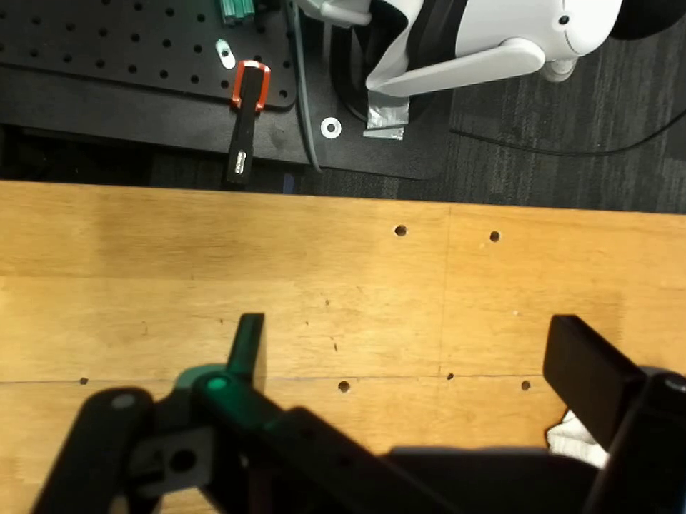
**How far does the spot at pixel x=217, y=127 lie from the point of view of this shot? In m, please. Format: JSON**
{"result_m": 0.451}

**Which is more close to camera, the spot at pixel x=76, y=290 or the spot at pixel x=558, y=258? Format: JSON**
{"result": "spot at pixel x=76, y=290"}

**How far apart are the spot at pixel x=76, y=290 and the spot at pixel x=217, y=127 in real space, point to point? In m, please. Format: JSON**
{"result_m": 0.181}

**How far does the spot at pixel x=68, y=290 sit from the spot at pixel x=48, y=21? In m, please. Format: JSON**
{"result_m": 0.217}

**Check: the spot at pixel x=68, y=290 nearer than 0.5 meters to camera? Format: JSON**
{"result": true}

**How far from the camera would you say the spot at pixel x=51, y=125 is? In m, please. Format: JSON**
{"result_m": 0.415}

